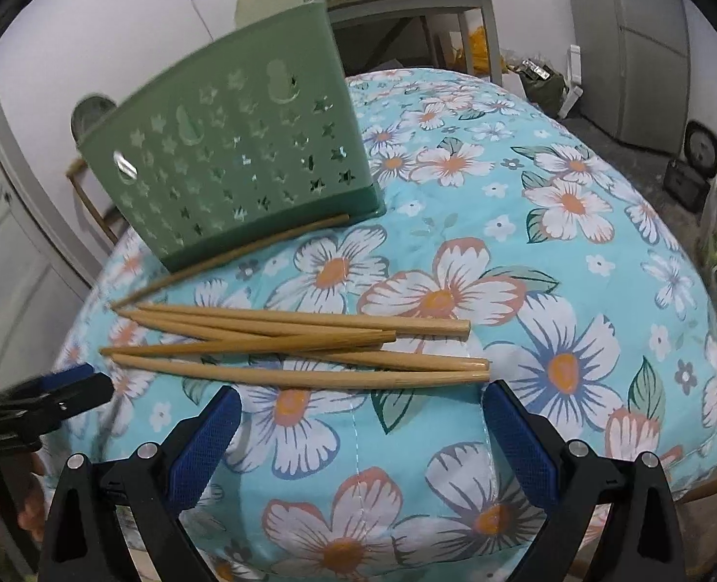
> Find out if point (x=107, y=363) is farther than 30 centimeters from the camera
no
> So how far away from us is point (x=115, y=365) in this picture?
16.7 centimeters
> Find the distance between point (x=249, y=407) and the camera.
12.0 centimeters
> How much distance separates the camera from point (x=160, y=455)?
6.0 centimeters
